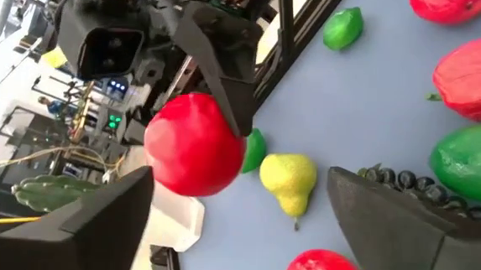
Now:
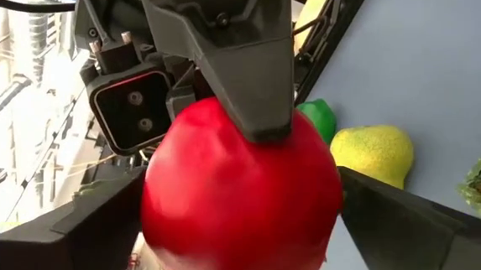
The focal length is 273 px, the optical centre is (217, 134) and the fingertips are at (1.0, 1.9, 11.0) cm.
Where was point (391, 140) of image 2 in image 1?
[302, 165]
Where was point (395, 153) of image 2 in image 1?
[304, 174]
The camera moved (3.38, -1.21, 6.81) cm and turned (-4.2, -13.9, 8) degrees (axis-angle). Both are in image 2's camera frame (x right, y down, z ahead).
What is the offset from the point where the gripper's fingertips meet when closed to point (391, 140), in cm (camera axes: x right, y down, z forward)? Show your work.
In image 1: (302, 165)
Lens distortion: small
Corrected for the turn = (302, 165) rotated by (4.2, 13.9, -8) degrees = (384, 129)
Parallax in y = 129 - 140 = -11 px
Pixels from centre = 129 - 134 = -5 px
Depth = (focal length * move down - pixels from centre * move ahead) / parallax = (273 * (-1.21) - (-5) * 6.81) / (-11) = (-330.33 - (-34.05)) / (-11) = -296.28 / (-11) = 26.9 cm
Right of the camera ≈ 17.3 cm
Down from the camera ≈ 0.6 cm
From the fingertips = (right, down, depth) - fingertips = (17.3, 0.6, 26.9) - (1.0, 1.9, 11.0) = (16.3, -1.3, 15.9) cm
Would the fingertips close on that exact spot? no
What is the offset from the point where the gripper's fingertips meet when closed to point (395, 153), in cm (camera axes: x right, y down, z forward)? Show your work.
In image 1: (304, 174)
Lens distortion: small, but the parallax is too slight for a reliable depth
Estimated depth ≈ 26.8 cm
Right of the camera ≈ 17.7 cm
Down from the camera ≈ 1.9 cm
From the fingertips = (right, down, depth) - fingertips = (17.7, 1.9, 26.8) - (1.0, 1.9, 11.0) = (16.7, 0.0, 15.8) cm
Would the fingertips close on that exact spot? no
